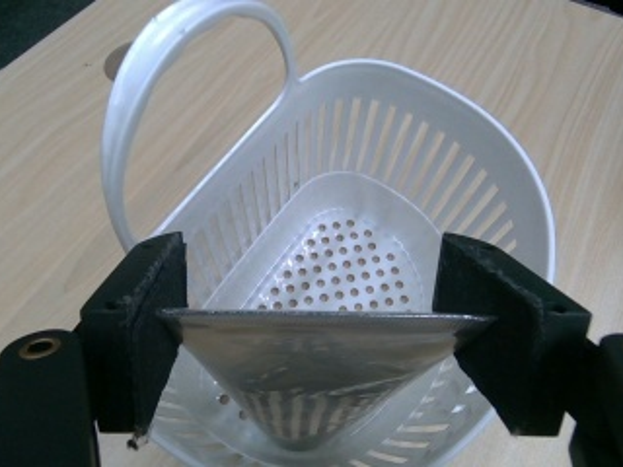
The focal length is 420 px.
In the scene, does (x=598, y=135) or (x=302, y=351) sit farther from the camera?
(x=598, y=135)

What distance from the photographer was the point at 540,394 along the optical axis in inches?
2.84

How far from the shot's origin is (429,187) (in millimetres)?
207

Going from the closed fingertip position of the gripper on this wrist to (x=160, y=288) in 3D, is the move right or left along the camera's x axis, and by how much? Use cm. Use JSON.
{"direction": "left", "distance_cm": 2.9}

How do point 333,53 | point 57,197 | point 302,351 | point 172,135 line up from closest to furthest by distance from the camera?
point 302,351 → point 57,197 → point 172,135 → point 333,53

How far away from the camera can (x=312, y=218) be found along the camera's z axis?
25.0cm

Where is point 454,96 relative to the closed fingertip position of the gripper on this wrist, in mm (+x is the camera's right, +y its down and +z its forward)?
(55, -61, 54)

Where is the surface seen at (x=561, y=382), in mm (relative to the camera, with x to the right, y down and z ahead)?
(40, 24, 72)

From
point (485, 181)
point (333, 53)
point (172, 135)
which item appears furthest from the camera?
point (333, 53)

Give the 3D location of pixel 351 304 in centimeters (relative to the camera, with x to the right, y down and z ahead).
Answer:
(2.1, 3.8, 23.0)

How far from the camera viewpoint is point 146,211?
0.255m

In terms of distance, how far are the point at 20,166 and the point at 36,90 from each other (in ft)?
0.231

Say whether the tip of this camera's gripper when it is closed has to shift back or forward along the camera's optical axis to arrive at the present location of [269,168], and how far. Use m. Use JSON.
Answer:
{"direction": "forward", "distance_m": 0.069}

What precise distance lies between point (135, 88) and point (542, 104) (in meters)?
0.299

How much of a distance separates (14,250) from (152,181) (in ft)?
0.298

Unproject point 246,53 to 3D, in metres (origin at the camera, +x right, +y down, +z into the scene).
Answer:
(-0.051, -0.139, 0.322)

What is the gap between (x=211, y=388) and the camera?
0.662ft

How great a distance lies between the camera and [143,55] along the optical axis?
0.097 m

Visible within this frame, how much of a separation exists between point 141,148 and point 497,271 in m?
0.253

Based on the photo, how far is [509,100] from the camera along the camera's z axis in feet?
1.014

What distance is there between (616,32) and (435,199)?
0.862 ft

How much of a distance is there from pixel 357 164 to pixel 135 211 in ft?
0.454

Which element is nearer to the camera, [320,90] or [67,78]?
[320,90]

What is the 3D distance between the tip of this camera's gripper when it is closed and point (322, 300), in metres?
0.119

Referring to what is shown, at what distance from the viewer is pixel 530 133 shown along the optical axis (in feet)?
0.972

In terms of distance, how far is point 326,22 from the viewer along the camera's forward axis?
1.118 ft

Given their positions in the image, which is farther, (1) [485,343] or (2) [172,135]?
(2) [172,135]
